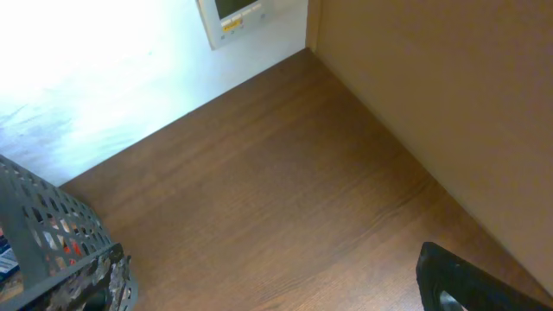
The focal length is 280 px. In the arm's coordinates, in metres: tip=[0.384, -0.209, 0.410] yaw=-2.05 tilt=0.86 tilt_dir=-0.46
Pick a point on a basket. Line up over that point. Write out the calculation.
Basket: at (43, 229)
Where the gripper would land: (280, 278)
Error right in the picture ≈ -0.264 m
Error up in the picture ≈ 0.044 m
Picture right, in the arm's axes = (cos(yaw), sin(yaw)) = (cos(-2.05), sin(-2.05)) = (-0.461, -0.887)
Picture up, in the arm's axes = (-sin(yaw), cos(yaw)) = (0.887, -0.461)
Move = error right * picture right + error up * picture up = -0.264 * (-0.461, -0.887) + 0.044 * (0.887, -0.461) = (0.161, 0.214) m
New position = tip + move = (0.384, -0.209) + (0.161, 0.214) = (0.545, 0.005) m
Length of the move = sqrt(0.161^2 + 0.214^2) = 0.268 m
Lined up before moving (within 0.02 m)? 0.268 >= 0.02, so no
